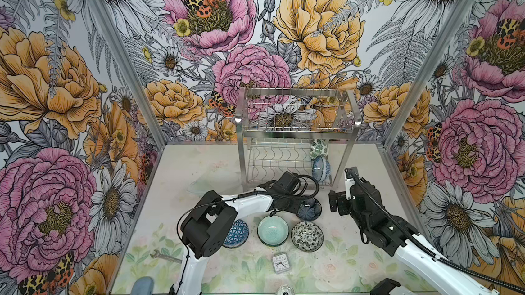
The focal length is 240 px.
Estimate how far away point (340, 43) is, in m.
0.90
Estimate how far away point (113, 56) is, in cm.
86.4
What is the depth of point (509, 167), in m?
0.66
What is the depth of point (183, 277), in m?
0.60
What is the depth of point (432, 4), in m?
0.80
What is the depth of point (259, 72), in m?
0.97
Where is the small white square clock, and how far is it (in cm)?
(281, 263), 82.6 cm
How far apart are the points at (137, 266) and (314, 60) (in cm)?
101.6
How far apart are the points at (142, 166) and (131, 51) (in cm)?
47.6
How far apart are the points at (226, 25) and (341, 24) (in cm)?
41.4
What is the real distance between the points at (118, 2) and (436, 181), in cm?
131.5
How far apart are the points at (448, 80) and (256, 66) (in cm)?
72.2
